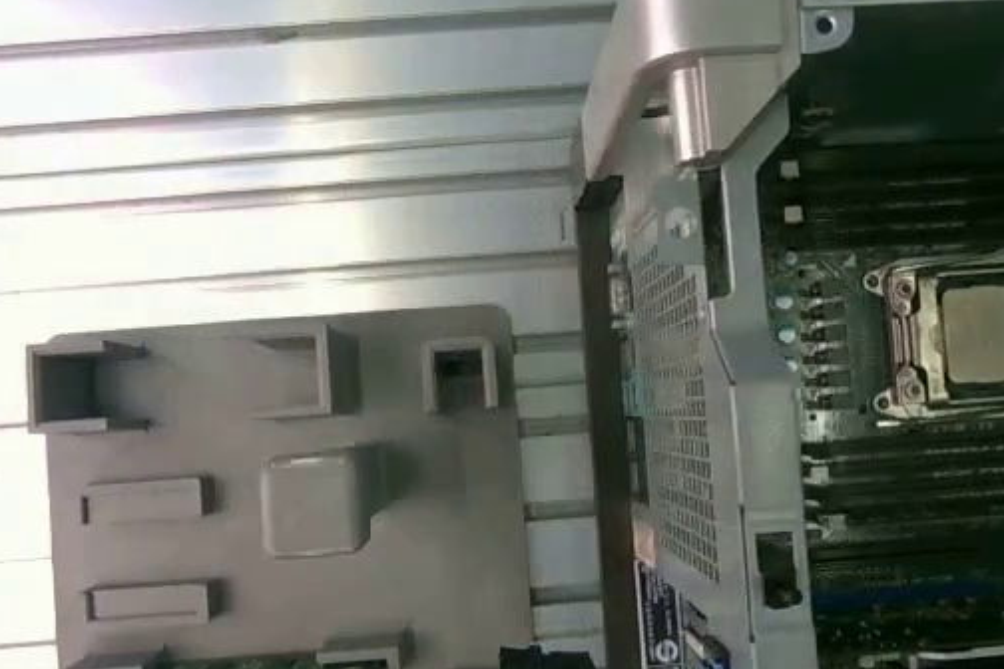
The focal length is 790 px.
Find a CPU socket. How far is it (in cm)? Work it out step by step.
Location: (979, 323)
Opposite edges: (970, 257), (983, 414)
Size in pixels = sqrt((983 - 970)^2 + (414 - 257)^2) = 158 px
Real size: about 7.2 cm
Distance = focal length * real size / size in pixels = 790 * 7.2 / 158 = 36.0 cm
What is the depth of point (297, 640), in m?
0.360
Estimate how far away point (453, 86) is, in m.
0.378
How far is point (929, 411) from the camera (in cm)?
35.7
